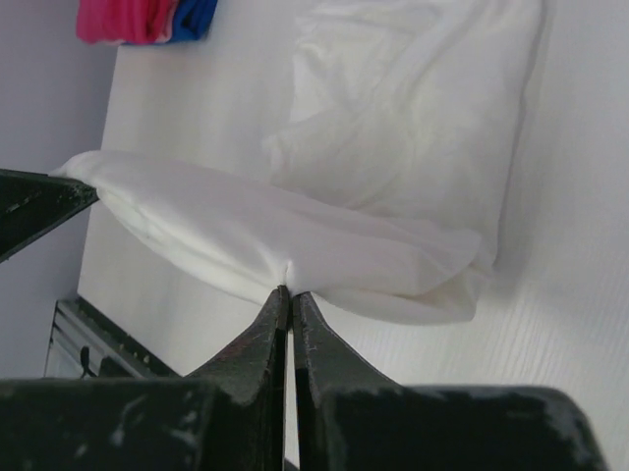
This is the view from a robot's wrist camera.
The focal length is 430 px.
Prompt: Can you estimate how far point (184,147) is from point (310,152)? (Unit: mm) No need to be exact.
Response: 207

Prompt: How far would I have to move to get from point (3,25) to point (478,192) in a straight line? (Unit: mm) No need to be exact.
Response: 704

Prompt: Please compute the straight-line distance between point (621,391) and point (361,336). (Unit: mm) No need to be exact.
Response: 174

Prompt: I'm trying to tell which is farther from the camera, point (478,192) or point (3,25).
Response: point (3,25)

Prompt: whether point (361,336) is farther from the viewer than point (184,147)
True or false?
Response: false

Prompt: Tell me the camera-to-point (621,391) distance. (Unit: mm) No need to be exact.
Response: 242

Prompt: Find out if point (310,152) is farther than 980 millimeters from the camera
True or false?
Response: false

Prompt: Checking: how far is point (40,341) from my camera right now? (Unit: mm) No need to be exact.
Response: 752

